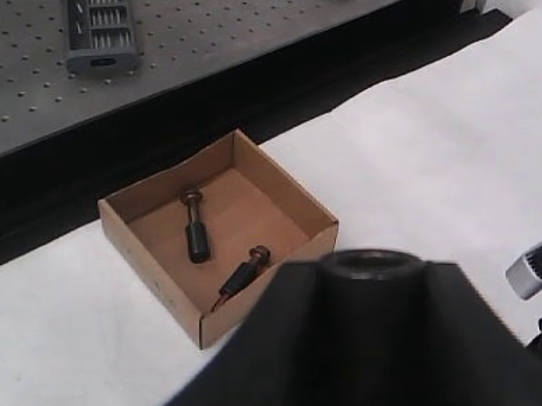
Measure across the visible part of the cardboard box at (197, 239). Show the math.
True size ≈ 15.5 cm
Edges: (145, 281), (284, 172)
Size in pixels = √((284 − 145)² + (281 − 172)²) = 177 px
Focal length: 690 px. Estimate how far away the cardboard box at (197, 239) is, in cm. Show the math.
Distance = focal length × true size ÷ size in pixels = 690 × 15.5 ÷ 177 = 60.4 cm
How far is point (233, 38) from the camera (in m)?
0.761
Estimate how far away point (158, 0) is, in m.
0.787
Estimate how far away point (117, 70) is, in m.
0.695
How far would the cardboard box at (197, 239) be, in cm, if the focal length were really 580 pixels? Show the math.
Distance = focal length × true size ÷ size in pixels = 580 × 15.5 ÷ 177 = 50.8 cm
